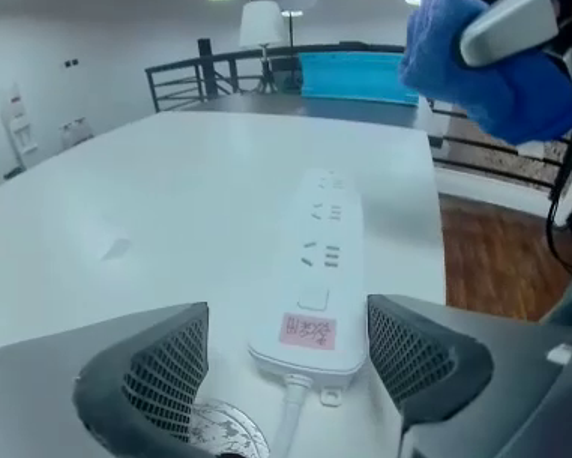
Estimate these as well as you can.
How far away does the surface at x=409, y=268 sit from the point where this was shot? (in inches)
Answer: 6.2 inches
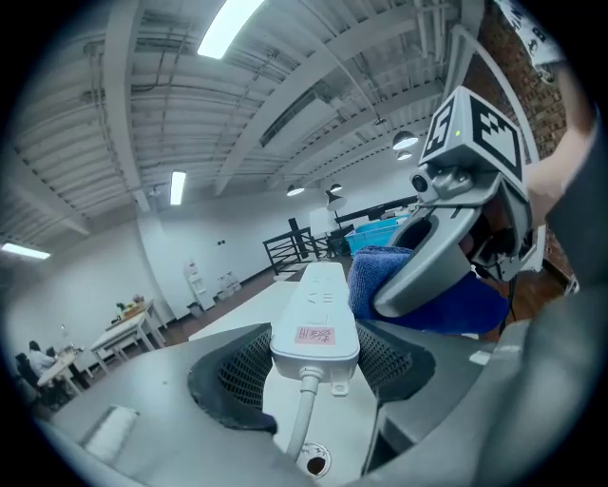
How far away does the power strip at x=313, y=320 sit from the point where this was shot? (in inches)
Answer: 3.8 inches
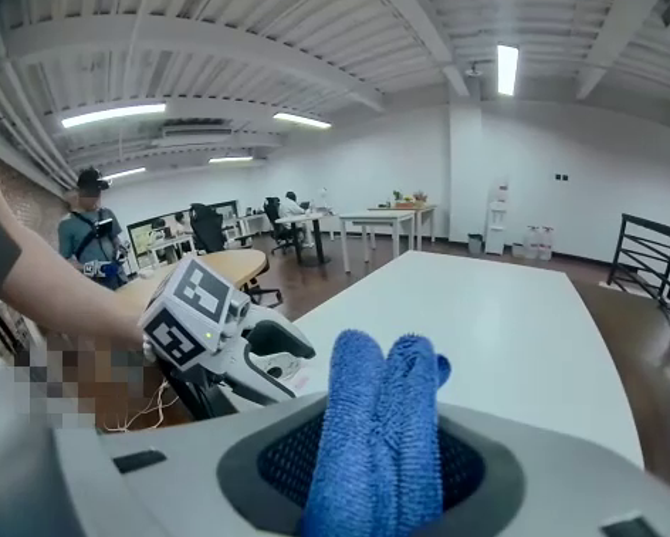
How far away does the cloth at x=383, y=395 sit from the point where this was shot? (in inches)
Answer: 2.7 inches
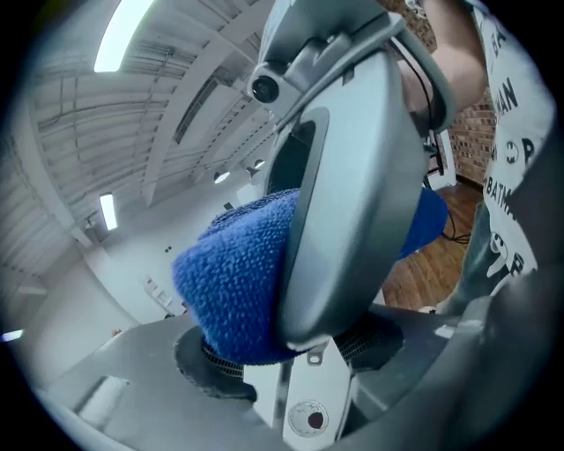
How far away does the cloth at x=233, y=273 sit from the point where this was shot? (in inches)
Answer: 1.9 inches
